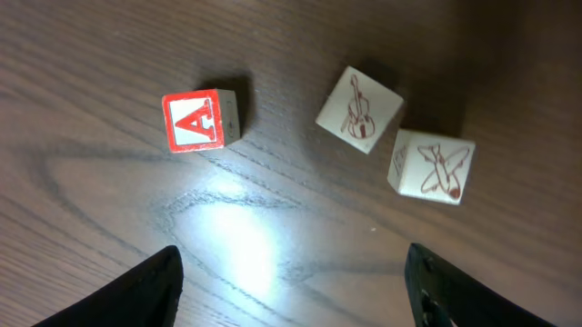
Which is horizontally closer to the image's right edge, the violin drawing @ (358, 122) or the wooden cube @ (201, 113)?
the violin drawing
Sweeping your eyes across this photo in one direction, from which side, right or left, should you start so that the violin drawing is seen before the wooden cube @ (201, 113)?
right
